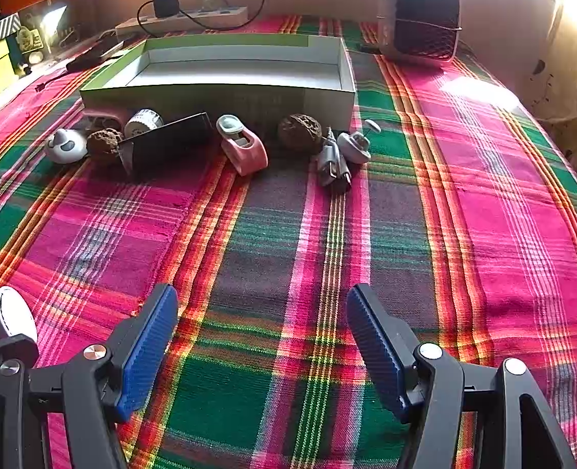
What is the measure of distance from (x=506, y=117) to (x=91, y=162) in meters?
0.43

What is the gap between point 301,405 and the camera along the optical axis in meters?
0.12

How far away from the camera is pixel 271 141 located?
0.22 meters

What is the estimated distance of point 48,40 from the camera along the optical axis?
406 mm

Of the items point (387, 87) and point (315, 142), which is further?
point (387, 87)

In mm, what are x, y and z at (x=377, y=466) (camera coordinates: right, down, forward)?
(38, 94, 98)

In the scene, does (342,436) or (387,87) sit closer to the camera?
(342,436)

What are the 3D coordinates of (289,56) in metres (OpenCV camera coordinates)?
(0.004, -0.203, 0.320)

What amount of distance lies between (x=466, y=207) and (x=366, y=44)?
319mm

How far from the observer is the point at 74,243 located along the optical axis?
15.9cm

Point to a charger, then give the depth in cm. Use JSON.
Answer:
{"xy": [165, 1], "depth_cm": 42.6}

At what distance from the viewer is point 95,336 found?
0.411ft

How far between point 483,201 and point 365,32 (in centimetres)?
42.1

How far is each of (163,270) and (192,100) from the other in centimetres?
14.3

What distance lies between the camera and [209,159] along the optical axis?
0.21 meters

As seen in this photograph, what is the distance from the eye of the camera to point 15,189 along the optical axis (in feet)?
0.61

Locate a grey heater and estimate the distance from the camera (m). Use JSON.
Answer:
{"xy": [420, 15], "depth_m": 0.297}

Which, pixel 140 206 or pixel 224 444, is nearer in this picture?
pixel 224 444

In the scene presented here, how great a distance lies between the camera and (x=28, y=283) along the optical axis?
13.7cm
